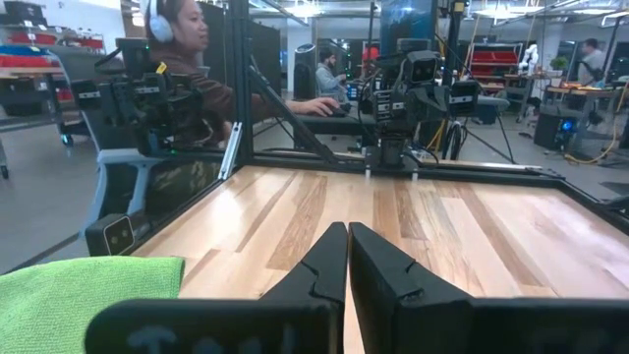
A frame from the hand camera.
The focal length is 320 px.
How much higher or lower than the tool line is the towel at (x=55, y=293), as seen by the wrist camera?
0.115 m down
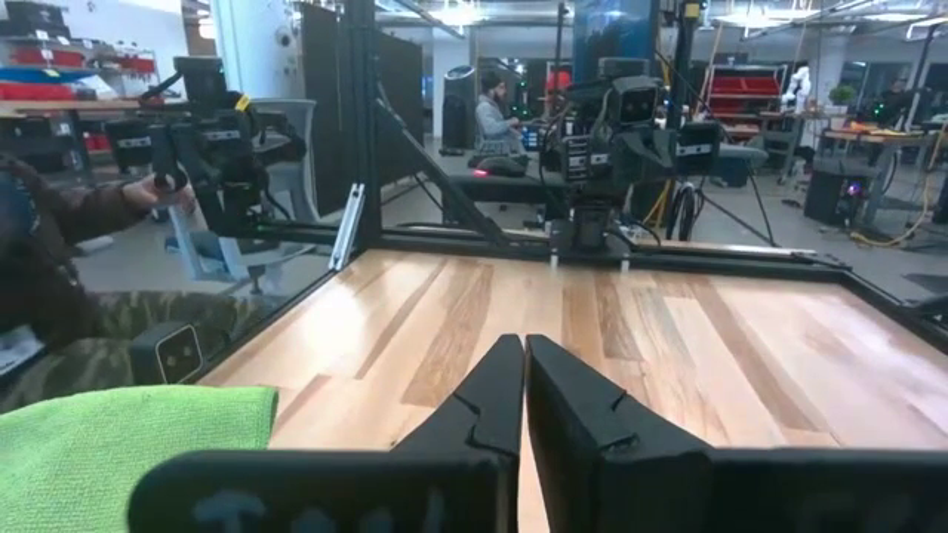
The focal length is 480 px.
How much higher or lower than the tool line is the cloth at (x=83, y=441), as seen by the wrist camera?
0.114 m down
